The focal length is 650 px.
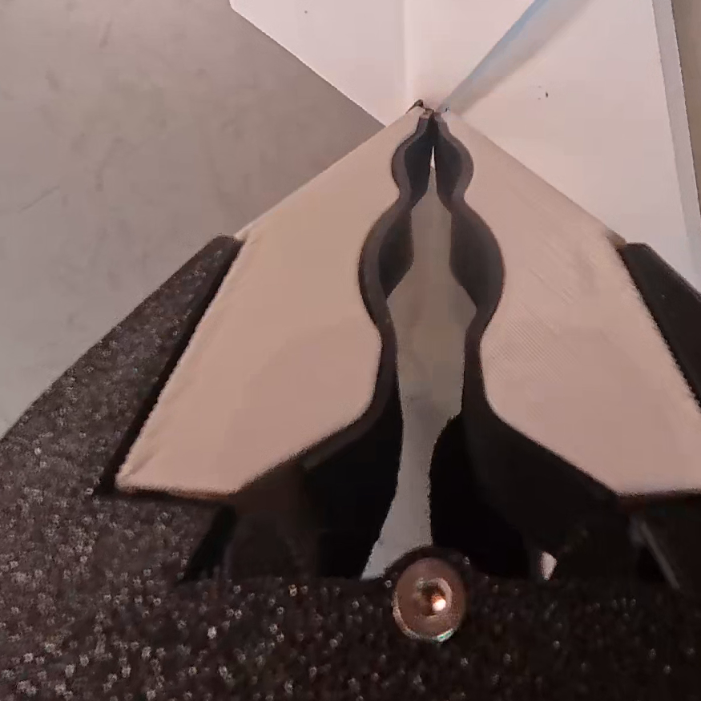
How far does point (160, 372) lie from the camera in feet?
0.27

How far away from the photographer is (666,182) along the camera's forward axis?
0.13 m

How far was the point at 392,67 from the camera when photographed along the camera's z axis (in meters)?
0.15

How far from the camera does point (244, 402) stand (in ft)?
0.26

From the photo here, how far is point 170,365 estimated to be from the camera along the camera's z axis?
0.274ft

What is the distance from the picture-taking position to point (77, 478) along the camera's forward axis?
0.07m

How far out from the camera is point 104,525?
0.233ft

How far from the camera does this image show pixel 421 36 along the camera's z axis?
5.62 inches
